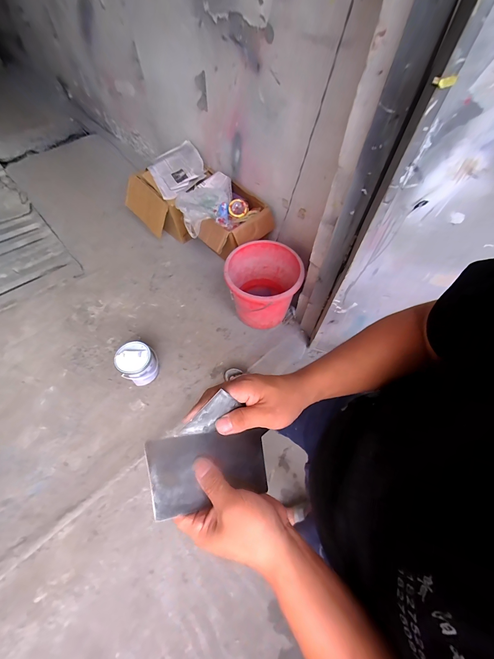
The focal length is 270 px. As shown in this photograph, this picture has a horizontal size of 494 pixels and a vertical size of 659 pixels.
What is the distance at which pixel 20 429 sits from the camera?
119.1 centimetres

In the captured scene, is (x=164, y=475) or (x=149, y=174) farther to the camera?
(x=149, y=174)

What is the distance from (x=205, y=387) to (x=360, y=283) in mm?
865

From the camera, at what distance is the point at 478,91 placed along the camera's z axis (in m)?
0.487

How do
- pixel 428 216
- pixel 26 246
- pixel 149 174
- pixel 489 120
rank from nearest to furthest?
pixel 489 120 < pixel 428 216 < pixel 149 174 < pixel 26 246

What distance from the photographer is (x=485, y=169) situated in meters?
0.593

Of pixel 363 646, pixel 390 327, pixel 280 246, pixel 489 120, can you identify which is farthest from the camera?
pixel 280 246

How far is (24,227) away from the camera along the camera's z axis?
2.081 m

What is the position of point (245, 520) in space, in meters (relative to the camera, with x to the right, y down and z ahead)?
(-0.001, 0.178, 0.251)

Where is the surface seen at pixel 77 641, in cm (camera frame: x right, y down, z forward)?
(-54.0, 99.3, 85.6)

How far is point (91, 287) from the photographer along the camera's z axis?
1642 millimetres

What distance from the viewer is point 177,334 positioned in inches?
59.36

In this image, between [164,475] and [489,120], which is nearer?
[164,475]

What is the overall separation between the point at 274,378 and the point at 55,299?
5.857ft

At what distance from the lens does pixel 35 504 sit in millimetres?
1045

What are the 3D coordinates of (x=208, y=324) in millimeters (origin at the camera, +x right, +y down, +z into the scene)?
(-222, -30, 1568)

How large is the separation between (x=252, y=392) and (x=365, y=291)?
82.1 cm

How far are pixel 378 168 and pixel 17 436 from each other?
170.3cm

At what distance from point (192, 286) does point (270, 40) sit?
1121mm

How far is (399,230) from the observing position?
0.733 metres

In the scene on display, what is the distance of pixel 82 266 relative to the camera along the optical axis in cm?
177.0

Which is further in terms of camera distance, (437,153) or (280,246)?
(280,246)

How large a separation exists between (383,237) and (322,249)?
332mm
